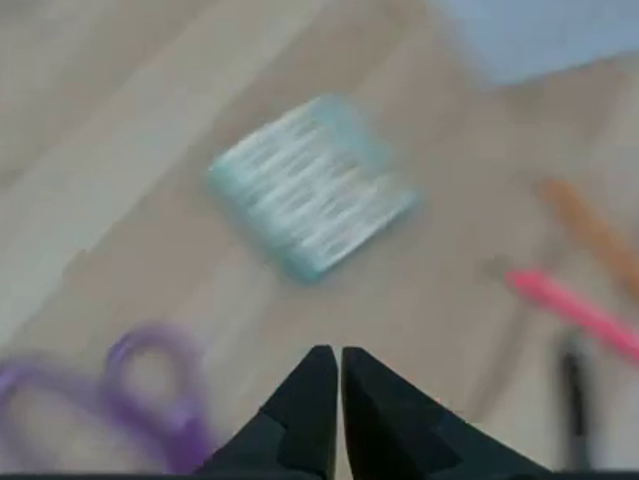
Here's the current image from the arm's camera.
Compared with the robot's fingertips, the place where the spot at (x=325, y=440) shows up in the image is lower.
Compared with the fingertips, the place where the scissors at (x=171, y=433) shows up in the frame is lower.
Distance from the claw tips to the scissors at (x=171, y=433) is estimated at 12.6 centimetres.
